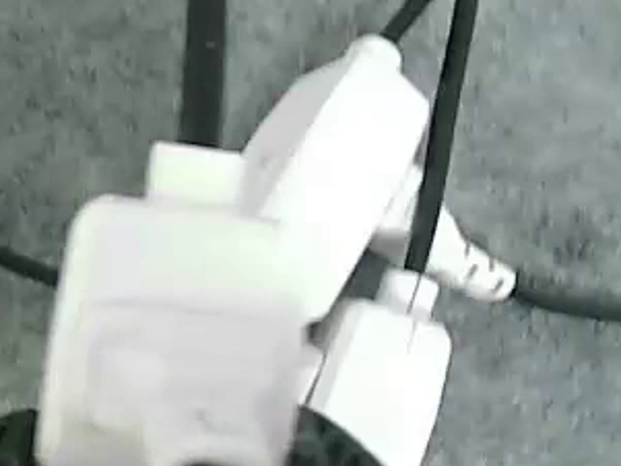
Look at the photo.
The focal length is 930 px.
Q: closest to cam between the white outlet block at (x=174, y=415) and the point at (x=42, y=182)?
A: The white outlet block at (x=174, y=415)
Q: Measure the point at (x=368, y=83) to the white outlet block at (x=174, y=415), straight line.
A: Roughly 86 millimeters
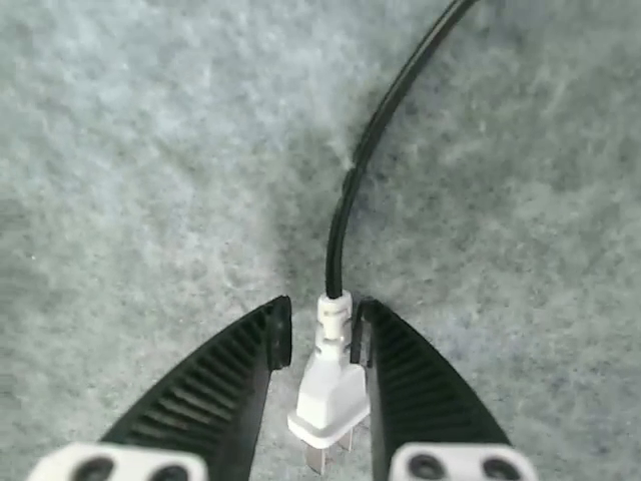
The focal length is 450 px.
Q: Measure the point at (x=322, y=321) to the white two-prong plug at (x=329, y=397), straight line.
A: Roughly 22 millimeters
